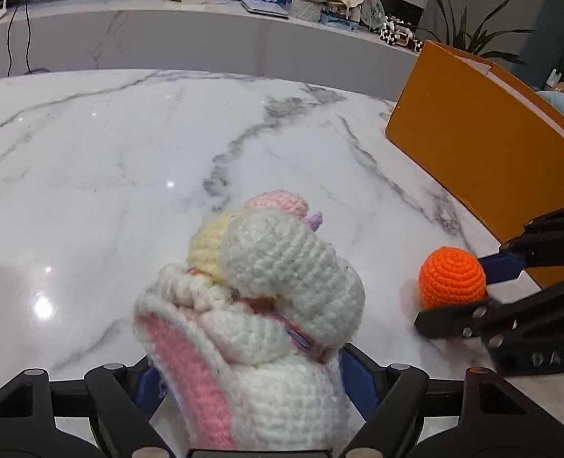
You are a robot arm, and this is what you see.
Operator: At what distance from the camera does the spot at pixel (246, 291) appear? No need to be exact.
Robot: 11 cm
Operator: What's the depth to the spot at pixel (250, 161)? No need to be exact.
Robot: 28 cm
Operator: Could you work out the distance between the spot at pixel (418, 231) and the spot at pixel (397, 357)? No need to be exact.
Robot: 12 cm
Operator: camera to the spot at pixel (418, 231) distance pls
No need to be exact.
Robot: 27 cm
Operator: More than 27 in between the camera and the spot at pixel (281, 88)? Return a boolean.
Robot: false
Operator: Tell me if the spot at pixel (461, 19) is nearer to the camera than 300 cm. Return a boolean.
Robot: true
